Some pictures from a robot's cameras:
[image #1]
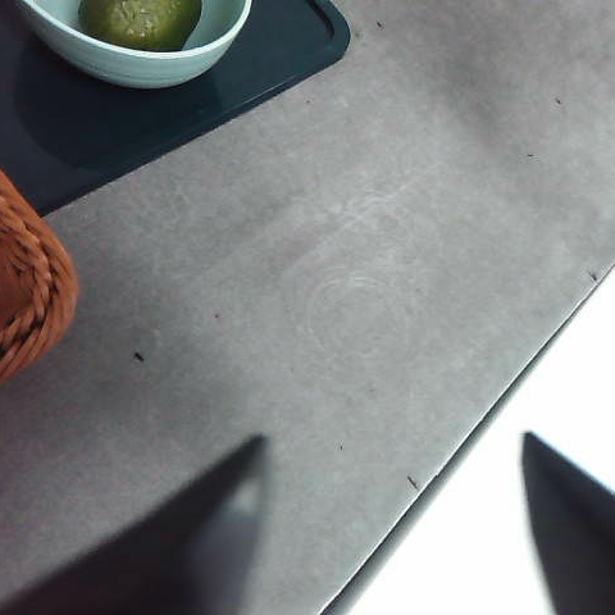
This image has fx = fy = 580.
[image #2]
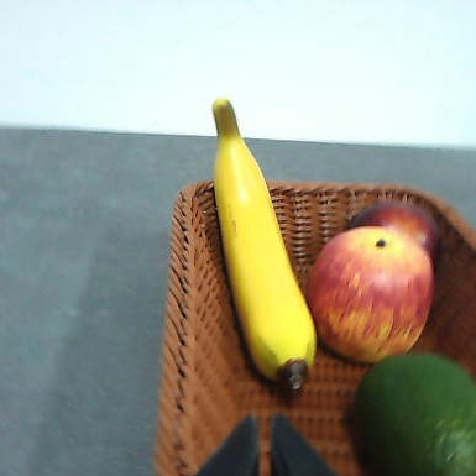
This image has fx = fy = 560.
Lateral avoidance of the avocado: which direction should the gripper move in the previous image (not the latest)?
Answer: right
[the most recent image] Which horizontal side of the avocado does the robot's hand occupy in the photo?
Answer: left
